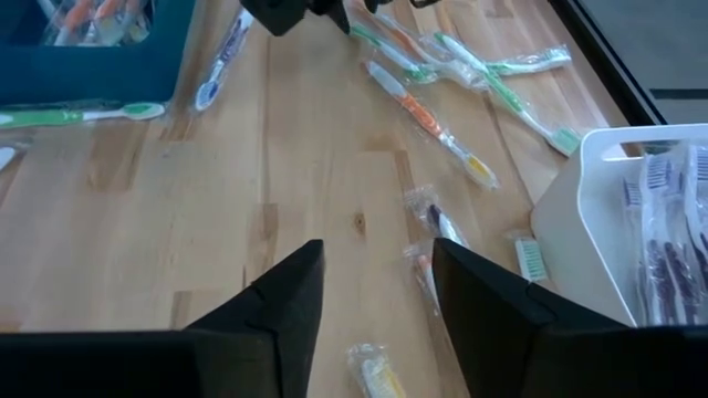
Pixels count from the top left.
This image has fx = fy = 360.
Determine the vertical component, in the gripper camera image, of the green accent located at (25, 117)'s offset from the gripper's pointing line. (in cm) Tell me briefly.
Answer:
Moving 1.3 centimetres up aligns it.
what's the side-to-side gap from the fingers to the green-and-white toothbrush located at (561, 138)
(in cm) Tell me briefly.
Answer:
17.8 centimetres to the right to line up with the green-and-white toothbrush located at (561, 138).
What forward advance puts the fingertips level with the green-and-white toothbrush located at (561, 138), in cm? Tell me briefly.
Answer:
Approx. 22.4 centimetres.
